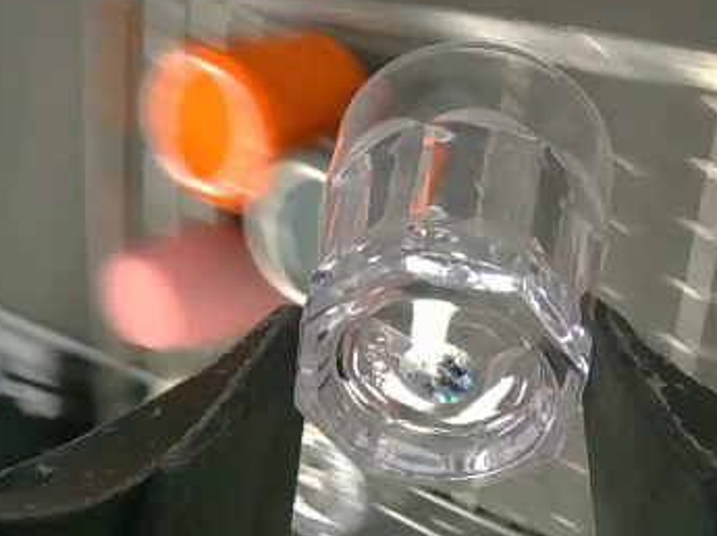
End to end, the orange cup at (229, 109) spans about 0.114 m.
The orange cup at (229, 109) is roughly 0.075 m across.
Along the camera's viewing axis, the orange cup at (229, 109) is 0.411 m out.
